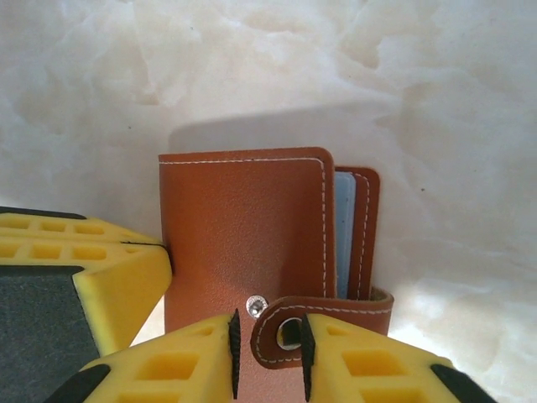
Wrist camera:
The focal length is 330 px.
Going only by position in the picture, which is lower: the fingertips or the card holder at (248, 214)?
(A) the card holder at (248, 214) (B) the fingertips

(B)

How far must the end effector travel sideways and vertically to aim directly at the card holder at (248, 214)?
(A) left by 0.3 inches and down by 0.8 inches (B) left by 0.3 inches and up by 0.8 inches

(B)

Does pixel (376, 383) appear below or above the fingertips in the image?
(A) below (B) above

(A)

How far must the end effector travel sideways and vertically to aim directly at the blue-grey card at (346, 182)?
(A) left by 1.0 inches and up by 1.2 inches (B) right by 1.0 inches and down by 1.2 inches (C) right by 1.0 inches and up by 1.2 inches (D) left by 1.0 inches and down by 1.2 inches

(C)

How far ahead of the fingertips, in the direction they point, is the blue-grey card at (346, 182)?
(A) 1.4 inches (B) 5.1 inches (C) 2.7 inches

(A)

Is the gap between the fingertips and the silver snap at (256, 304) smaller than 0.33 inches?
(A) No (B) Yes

(A)

